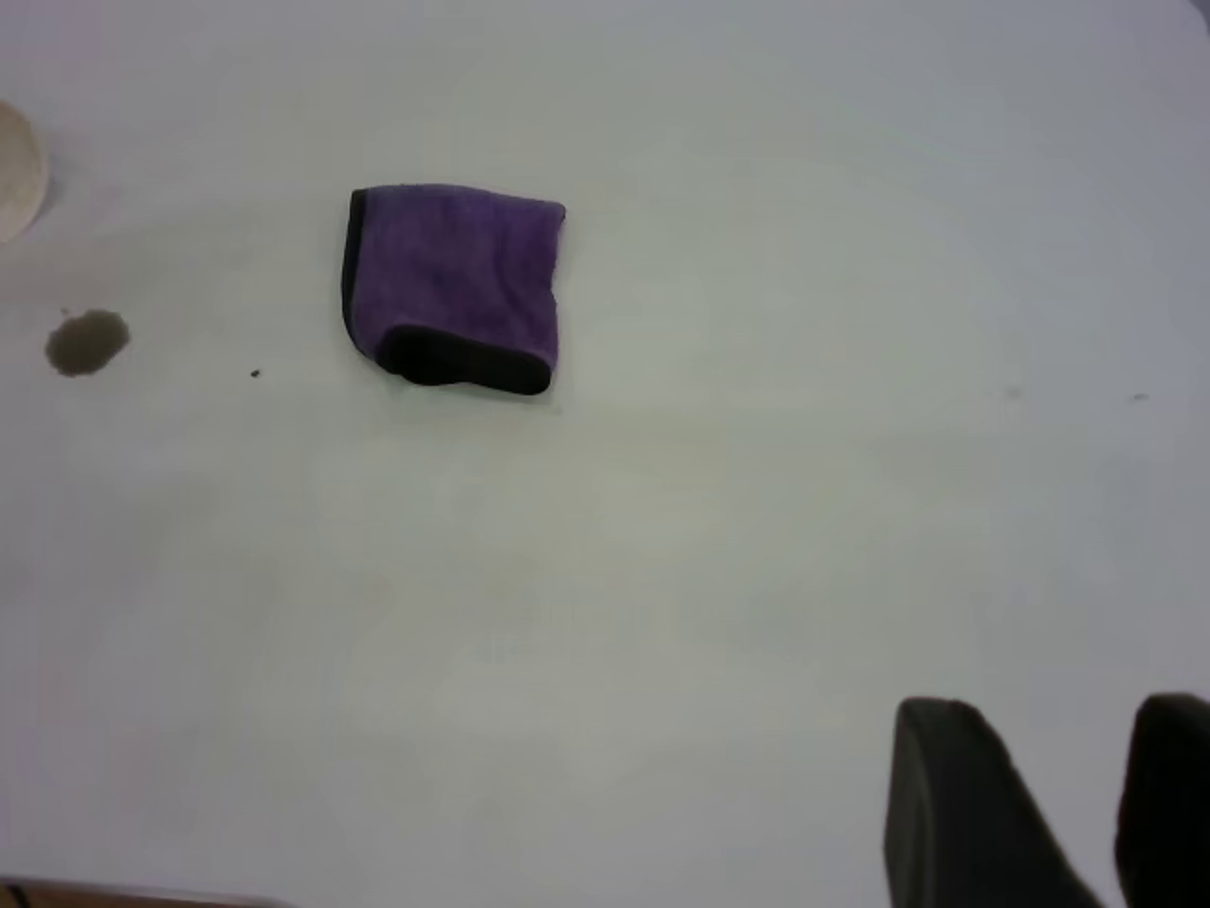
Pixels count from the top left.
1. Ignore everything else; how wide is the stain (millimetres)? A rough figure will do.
About 41 millimeters, judging by the image.
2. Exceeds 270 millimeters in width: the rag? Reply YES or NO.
NO
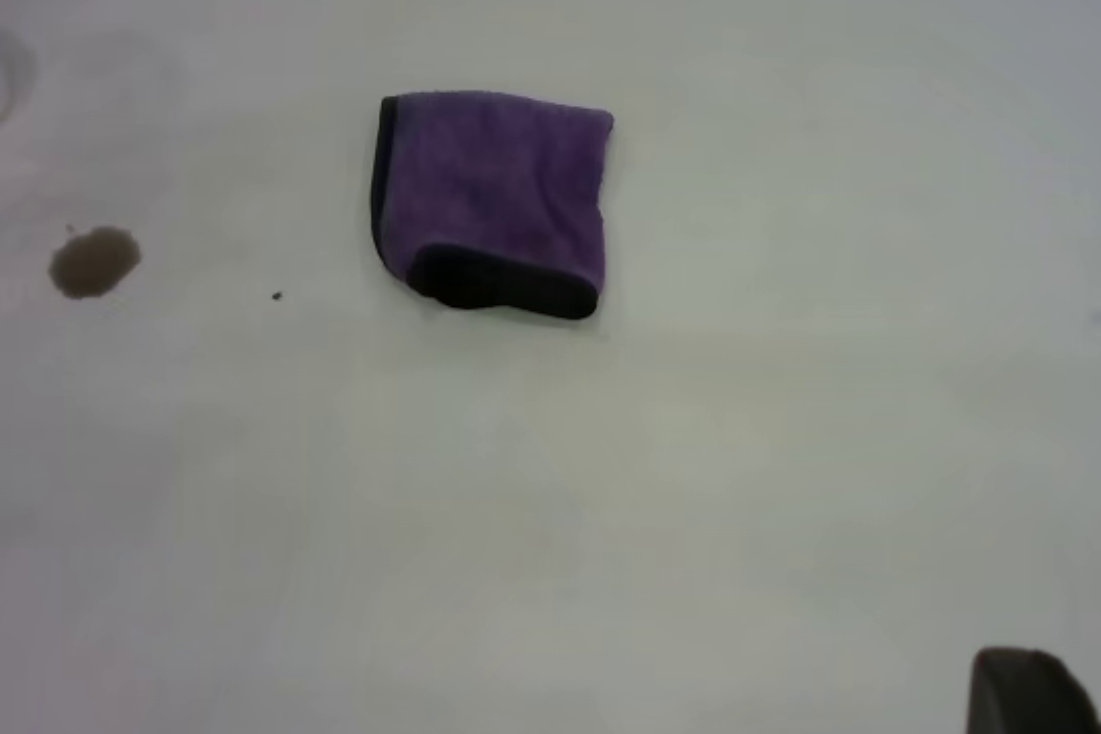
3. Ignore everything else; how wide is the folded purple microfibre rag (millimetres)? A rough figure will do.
About 107 millimeters, judging by the image.
